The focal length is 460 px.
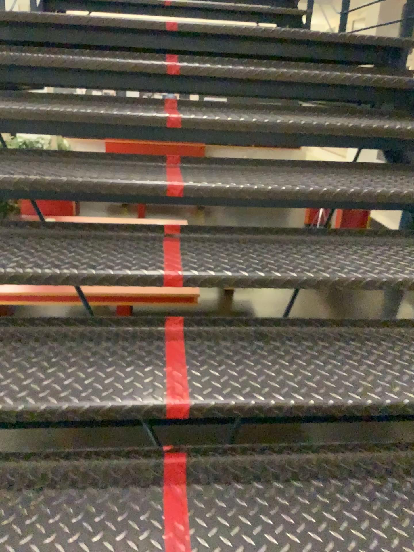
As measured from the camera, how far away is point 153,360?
1124 millimetres

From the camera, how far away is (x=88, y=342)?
1170mm

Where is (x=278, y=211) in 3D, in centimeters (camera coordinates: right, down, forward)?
(24, -20, 157)

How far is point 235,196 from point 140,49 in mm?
1073

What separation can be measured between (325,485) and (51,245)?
939 millimetres

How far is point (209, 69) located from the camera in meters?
2.01

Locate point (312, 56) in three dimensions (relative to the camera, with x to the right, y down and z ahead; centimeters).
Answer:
(50, -100, 216)

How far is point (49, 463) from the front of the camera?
3.38 ft

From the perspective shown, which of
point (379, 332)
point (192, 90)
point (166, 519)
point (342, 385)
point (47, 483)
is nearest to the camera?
point (166, 519)

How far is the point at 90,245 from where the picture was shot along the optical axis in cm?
133

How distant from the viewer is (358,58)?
2215 millimetres

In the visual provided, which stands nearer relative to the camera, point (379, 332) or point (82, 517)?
point (82, 517)

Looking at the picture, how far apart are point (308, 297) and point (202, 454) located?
510 millimetres

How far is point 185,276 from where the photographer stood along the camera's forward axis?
1.20m

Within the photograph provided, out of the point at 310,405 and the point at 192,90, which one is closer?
the point at 310,405

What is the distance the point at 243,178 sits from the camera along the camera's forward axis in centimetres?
146

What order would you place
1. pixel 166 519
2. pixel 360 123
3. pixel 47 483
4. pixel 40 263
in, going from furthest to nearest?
pixel 360 123 → pixel 40 263 → pixel 47 483 → pixel 166 519

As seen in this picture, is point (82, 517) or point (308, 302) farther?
point (308, 302)

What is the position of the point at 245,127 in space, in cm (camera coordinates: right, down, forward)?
(14, -50, 163)

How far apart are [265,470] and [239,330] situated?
361 millimetres

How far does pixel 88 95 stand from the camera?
1819 mm

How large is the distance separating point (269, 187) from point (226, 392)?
670 millimetres

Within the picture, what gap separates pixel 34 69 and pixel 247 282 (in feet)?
4.54
